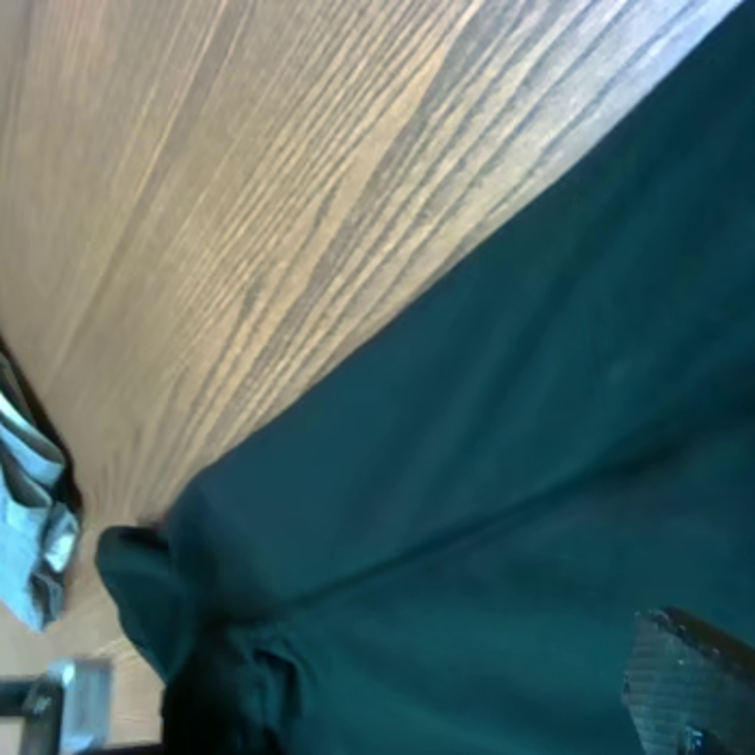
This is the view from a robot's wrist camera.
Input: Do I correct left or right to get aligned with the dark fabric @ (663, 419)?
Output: right
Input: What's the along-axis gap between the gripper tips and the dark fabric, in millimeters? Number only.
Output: 109
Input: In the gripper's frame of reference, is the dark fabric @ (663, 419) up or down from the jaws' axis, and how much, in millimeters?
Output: down 22
